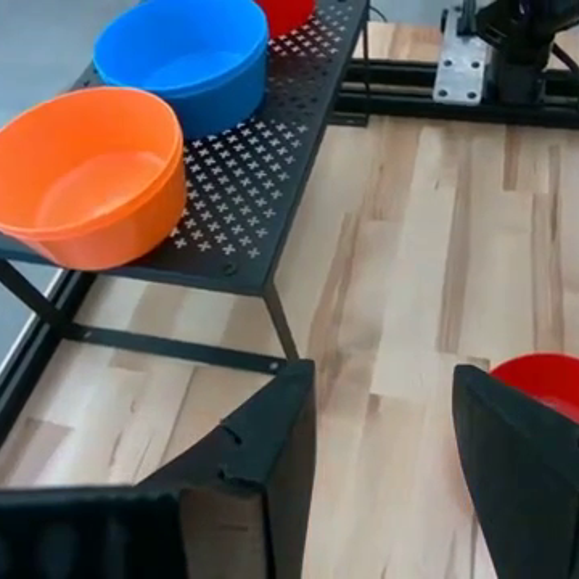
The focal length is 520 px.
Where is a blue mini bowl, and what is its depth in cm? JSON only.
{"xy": [182, 47], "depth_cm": 40.0}
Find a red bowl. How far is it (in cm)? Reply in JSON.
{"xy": [557, 378], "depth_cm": 36.5}
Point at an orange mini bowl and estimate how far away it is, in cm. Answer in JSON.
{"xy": [78, 187], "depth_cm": 33.6}
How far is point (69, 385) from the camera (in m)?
0.42
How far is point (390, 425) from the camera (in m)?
0.38
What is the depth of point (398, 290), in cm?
44.8
